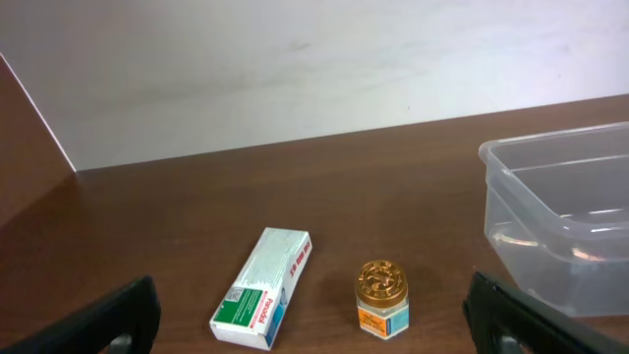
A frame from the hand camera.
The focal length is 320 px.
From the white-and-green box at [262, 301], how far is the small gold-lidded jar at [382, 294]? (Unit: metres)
Somewhere around 0.10 metres.

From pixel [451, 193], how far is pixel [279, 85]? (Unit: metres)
Somewhere around 0.35 metres.

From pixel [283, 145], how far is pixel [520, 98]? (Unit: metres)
Somewhere around 0.45 metres.

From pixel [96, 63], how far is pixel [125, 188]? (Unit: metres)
Somewhere around 0.23 metres.

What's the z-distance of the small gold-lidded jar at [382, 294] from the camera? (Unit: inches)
Close to 9 inches.

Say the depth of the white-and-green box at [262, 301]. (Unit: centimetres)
26 centimetres or so.

